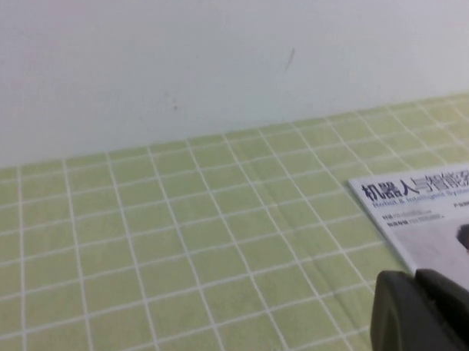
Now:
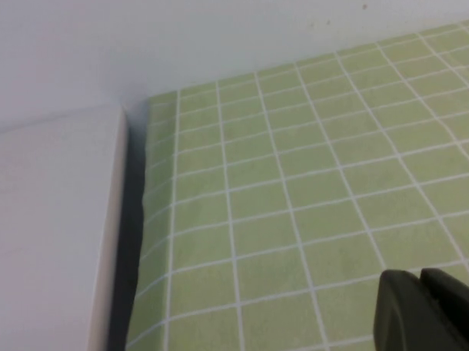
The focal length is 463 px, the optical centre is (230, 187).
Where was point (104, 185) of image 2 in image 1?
out of view
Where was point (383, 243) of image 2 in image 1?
out of view
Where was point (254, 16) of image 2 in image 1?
[63, 109]
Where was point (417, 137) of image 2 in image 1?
[218, 264]
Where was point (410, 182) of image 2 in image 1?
[209, 321]
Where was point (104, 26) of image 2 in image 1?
out of view
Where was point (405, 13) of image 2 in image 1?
[214, 117]
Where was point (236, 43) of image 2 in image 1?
[42, 132]
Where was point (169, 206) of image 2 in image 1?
out of view
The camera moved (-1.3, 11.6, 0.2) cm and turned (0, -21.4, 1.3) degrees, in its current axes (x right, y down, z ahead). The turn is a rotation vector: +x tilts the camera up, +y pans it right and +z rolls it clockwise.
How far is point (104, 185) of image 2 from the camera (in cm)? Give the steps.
Same point in image 1: out of view, so can't triangulate
Estimated depth: about 46.3 cm
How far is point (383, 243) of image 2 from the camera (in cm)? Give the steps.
Same point in image 1: out of view, so can't triangulate
Estimated depth: about 32.9 cm
